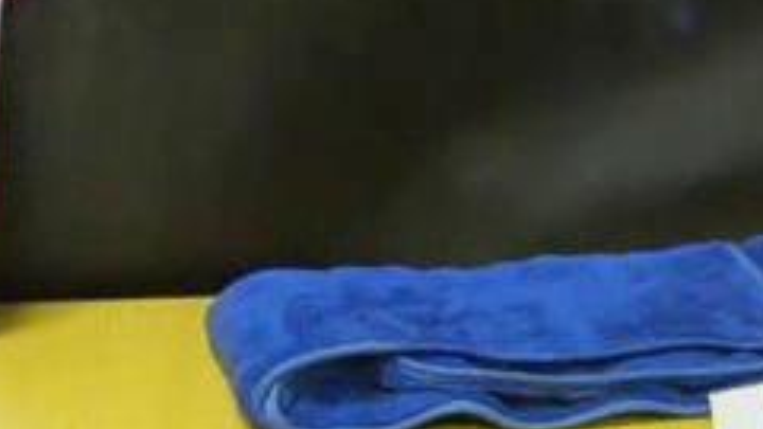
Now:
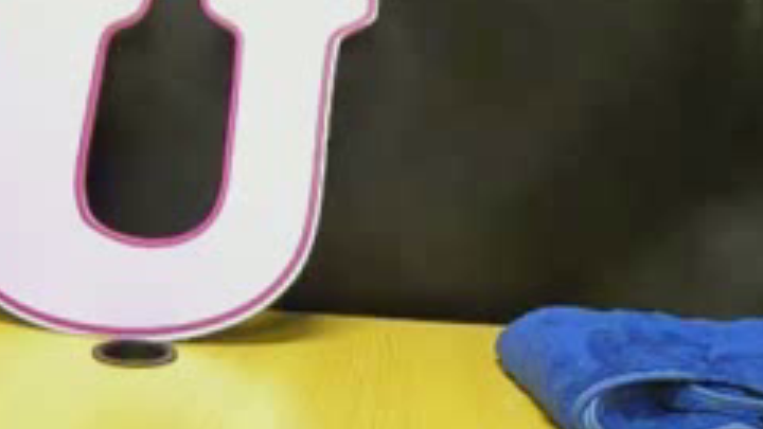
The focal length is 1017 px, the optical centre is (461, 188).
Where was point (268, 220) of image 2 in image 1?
out of view
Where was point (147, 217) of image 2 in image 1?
out of view
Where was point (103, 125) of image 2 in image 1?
out of view
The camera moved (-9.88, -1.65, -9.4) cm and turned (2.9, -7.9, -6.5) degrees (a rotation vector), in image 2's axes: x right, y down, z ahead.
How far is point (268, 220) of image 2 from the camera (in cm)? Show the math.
In image 1: out of view, so can't triangulate
Estimated depth ≈ 68.2 cm
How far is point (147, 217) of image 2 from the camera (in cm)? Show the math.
In image 1: out of view, so can't triangulate
Estimated depth ≈ 70.2 cm
